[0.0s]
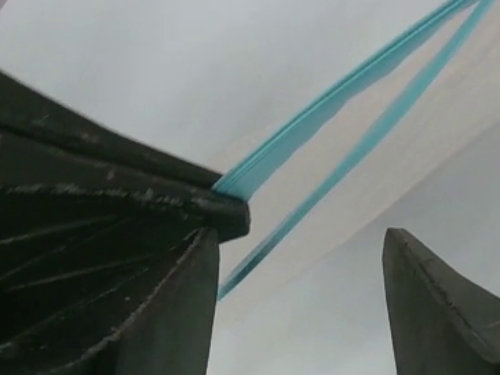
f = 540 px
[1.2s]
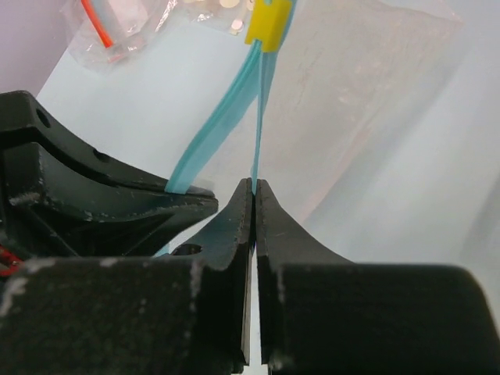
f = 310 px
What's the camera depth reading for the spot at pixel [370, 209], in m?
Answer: Approx. 0.307 metres.
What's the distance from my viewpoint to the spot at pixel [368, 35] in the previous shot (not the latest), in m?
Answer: Approx. 0.374 metres.
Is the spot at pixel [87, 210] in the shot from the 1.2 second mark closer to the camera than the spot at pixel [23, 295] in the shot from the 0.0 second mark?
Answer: Yes.
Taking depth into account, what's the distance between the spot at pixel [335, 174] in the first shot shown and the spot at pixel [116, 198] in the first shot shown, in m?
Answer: Approx. 0.230 metres.
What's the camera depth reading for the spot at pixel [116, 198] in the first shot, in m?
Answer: Approx. 0.137 metres.
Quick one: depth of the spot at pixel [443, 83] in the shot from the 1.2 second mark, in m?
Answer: Approx. 0.309 metres.
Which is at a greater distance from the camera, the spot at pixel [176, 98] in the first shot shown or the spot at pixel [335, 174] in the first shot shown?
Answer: The spot at pixel [176, 98] in the first shot shown.
